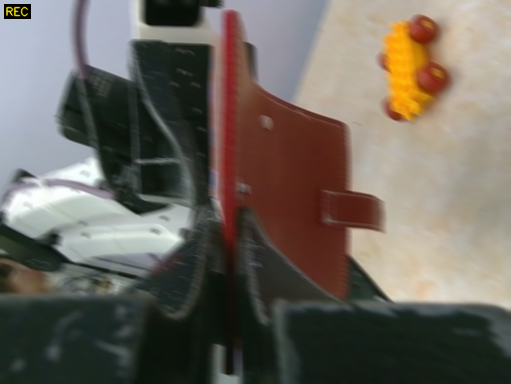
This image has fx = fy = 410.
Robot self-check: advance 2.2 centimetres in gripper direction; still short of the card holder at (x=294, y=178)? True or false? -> true
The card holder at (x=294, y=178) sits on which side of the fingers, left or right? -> right
